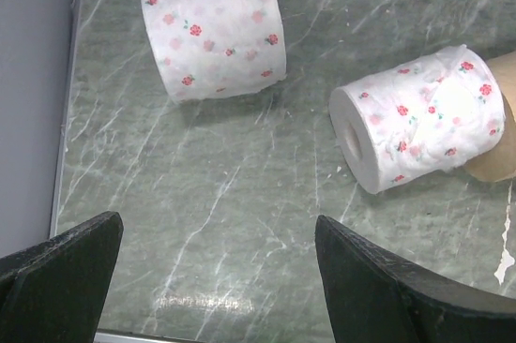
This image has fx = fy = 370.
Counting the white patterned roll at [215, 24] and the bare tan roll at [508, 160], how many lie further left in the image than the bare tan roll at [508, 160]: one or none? One.
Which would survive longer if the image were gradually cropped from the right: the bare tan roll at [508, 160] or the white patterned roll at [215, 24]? The white patterned roll.
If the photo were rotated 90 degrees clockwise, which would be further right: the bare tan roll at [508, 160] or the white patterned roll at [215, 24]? The white patterned roll.
